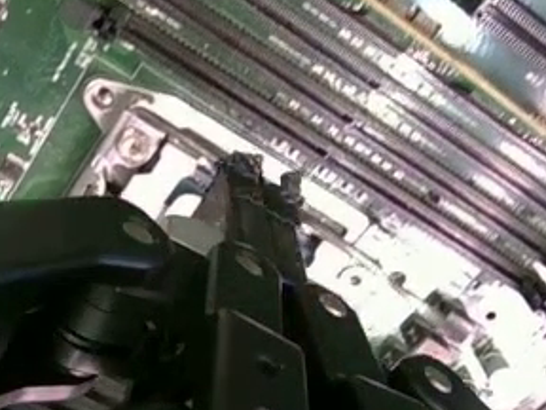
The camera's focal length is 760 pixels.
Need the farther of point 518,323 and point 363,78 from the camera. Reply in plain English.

That would be point 518,323.

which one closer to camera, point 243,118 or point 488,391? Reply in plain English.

It looks like point 243,118 is nearer.

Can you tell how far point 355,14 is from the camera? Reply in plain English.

Its depth is about 17.7 cm.

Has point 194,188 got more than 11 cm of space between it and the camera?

yes

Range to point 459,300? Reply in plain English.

Looks like 21.9 cm.

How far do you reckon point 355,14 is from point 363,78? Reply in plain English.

~1.5 cm

